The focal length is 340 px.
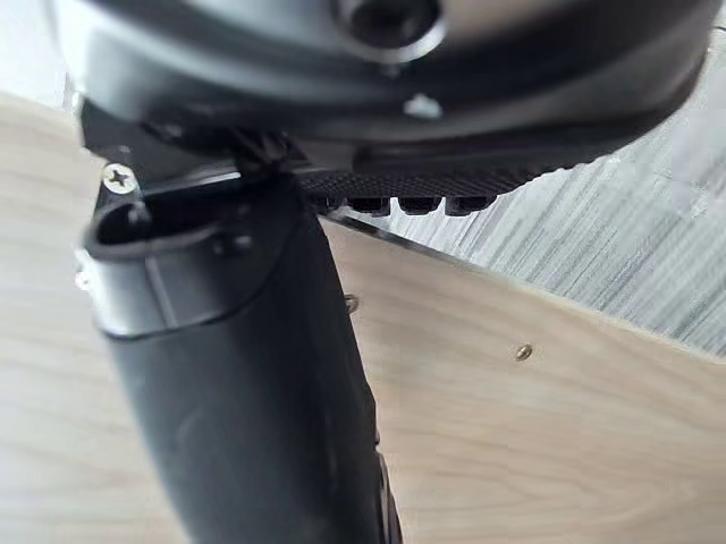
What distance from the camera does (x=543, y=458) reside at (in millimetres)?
194

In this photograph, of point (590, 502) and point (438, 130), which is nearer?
point (438, 130)

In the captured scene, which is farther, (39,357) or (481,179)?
(39,357)

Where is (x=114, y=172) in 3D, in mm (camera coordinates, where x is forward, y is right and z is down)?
(73, -54, -22)

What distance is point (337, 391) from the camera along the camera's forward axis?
6.3 cm

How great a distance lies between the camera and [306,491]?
0.192ft

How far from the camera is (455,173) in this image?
0.069m

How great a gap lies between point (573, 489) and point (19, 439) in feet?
0.930

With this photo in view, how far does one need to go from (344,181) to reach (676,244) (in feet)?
3.159

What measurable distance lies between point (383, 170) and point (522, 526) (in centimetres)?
25.9

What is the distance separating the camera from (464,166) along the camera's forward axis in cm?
6.5

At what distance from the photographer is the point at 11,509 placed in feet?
0.432

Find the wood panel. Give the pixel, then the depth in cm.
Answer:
(546,452), 19.2 cm

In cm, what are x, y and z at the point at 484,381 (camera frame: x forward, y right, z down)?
(15.6, 5.2, 4.7)

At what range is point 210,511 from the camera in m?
0.056

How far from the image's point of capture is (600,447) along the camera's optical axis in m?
0.202

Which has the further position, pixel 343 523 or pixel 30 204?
pixel 30 204
